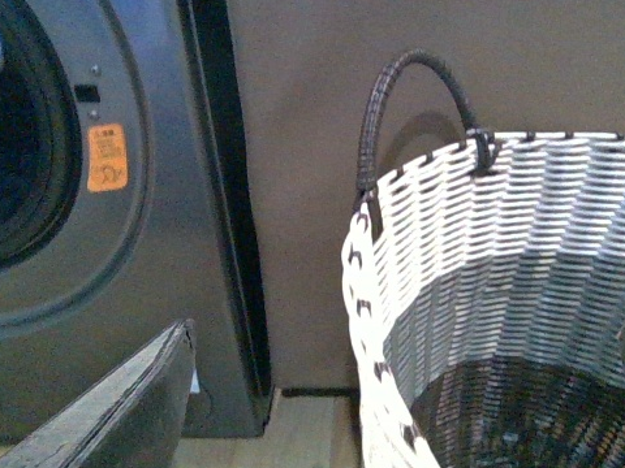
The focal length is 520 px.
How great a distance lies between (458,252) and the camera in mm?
362

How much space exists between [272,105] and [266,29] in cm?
5.2

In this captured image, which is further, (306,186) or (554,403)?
(554,403)

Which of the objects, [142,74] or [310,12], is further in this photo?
[142,74]

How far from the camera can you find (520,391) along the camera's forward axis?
47.5 cm

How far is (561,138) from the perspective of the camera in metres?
0.332

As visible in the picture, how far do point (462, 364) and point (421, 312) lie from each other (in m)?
0.096

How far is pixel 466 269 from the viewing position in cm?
37.1

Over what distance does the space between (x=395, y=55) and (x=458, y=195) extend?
100 millimetres

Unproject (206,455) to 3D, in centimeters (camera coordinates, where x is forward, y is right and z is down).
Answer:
(61.6, -12.1, 25.6)

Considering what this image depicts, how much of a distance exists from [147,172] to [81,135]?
0.173 ft

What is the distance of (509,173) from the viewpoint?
1.103 ft

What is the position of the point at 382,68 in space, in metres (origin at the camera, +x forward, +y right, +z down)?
(0.322, 0.044, -0.105)

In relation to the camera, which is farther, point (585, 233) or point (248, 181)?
point (248, 181)

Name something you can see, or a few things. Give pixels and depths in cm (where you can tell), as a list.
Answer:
- woven basket (561, 207): 35.3 cm
- dark handle (410, 90)

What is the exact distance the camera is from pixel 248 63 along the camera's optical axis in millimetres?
342

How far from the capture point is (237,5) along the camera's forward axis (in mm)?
321

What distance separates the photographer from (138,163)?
385mm
